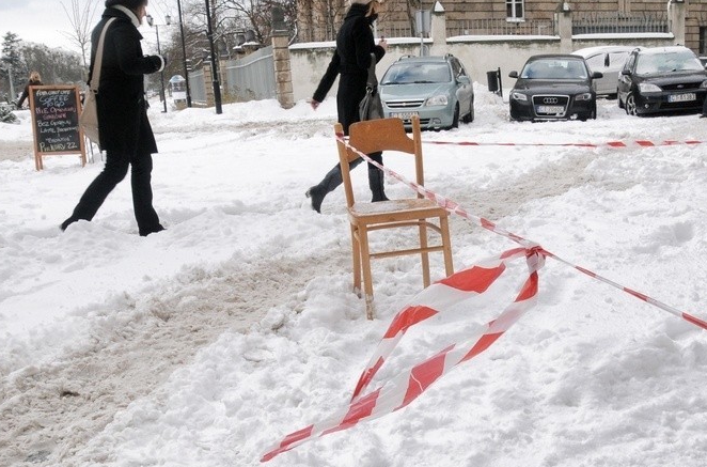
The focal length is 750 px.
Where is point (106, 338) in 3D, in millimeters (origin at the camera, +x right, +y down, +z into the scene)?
(-1393, 590, 4207)

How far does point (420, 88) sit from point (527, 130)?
2.72m

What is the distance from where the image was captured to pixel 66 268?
5430 millimetres

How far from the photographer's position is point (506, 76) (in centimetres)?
2836

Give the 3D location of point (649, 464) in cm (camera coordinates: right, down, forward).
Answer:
(99, 77, 257)

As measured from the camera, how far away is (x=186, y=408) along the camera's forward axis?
3232mm

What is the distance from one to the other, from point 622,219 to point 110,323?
12.8 ft

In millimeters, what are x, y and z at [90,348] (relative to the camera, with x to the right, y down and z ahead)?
(-1429, 626, 4049)

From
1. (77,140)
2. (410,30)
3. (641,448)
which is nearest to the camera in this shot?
(641,448)

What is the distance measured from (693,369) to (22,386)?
3066mm

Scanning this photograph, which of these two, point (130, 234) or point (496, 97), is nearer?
point (130, 234)

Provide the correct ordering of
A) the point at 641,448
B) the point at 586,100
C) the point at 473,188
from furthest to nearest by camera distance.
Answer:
the point at 586,100
the point at 473,188
the point at 641,448

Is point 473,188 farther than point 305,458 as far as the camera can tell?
Yes

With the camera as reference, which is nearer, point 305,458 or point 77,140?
point 305,458

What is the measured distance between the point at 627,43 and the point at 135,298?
98.9 feet

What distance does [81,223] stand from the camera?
6188 mm

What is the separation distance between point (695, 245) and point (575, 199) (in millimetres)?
1855

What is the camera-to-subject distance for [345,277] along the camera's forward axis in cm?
488

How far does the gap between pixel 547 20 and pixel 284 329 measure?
114 ft

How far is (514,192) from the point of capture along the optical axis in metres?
7.69

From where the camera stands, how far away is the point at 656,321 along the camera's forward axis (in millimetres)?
3669

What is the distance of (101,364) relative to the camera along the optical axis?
3.85 metres

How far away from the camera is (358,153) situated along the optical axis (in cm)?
471
